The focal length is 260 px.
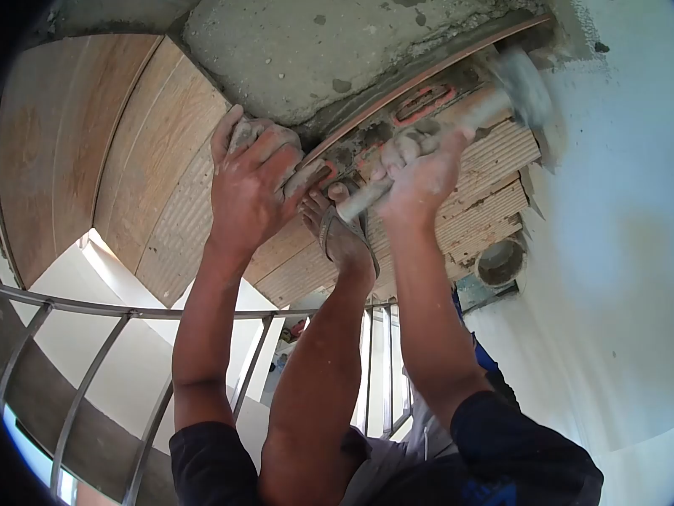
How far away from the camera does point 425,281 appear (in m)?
0.259

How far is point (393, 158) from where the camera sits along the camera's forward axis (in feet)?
0.810

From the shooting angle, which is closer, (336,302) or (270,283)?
(336,302)

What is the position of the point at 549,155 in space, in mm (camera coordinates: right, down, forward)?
(389, -183, 335)

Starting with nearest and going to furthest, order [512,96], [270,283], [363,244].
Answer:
[512,96]
[363,244]
[270,283]

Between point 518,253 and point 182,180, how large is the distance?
1419 millimetres

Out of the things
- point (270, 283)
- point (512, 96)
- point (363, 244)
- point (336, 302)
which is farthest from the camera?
point (270, 283)

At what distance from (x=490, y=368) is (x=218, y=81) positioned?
154.3 centimetres

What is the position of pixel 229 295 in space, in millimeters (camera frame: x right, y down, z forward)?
(-126, 49, 283)

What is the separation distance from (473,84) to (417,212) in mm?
289

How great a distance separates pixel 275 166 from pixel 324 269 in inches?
15.94

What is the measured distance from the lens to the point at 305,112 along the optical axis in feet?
0.802

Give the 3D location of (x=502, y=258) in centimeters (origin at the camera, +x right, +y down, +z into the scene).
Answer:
(88.7, 2.9, 119.3)

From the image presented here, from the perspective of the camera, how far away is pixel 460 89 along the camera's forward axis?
1.062 ft

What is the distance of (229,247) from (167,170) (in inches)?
5.89

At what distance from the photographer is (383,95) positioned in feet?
0.779

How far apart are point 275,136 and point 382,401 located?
2.992 feet

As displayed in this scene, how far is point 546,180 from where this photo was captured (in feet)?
1.380

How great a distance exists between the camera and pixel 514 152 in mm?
383

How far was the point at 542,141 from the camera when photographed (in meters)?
0.329

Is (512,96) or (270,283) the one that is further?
(270,283)

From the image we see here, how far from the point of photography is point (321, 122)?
0.867 feet
